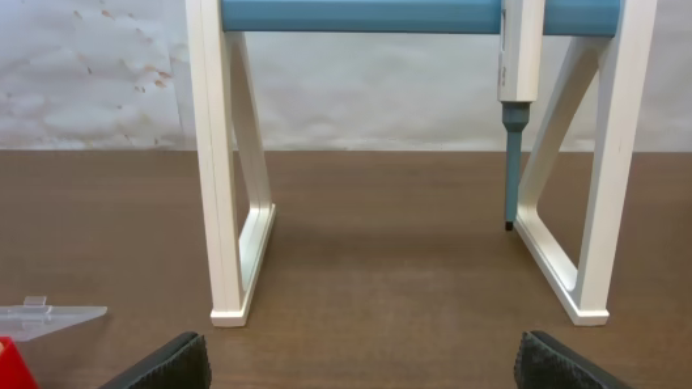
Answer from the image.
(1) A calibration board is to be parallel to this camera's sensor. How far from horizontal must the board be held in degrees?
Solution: 61
